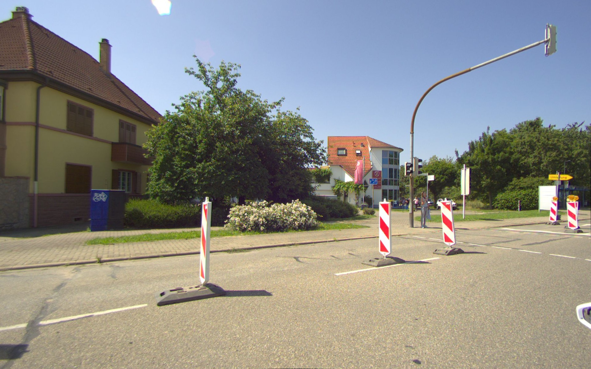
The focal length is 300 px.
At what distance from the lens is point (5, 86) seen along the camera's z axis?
44.8 ft

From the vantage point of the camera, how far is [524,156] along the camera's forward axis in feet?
127

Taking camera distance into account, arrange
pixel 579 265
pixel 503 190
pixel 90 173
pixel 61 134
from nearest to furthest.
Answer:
pixel 579 265 → pixel 61 134 → pixel 90 173 → pixel 503 190

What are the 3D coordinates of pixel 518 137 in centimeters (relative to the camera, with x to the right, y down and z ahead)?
(2687, -574, 3693)

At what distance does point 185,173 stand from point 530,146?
4090 cm

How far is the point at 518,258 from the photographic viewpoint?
6657 millimetres

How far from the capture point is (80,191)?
16.5 meters

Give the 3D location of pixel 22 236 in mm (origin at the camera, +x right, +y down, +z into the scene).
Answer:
(-8348, 1466, 9185)

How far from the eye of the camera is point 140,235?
9172 millimetres

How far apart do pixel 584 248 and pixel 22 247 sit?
46.9 feet

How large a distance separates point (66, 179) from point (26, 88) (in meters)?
4.36

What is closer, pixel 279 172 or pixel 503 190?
pixel 279 172

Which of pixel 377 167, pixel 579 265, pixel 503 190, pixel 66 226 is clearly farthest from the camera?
pixel 377 167

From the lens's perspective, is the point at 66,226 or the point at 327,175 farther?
the point at 327,175

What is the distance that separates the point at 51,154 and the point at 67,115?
220 cm

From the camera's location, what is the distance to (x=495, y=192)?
36.7 meters

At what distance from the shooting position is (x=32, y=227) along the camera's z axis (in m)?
12.6

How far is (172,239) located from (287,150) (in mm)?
9710

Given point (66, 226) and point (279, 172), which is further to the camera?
point (279, 172)

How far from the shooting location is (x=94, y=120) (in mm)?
17439

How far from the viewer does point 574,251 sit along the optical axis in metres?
7.47

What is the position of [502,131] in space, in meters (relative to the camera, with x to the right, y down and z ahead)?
(27.73, -7.20, 41.07)

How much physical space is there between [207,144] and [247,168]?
89.3 inches
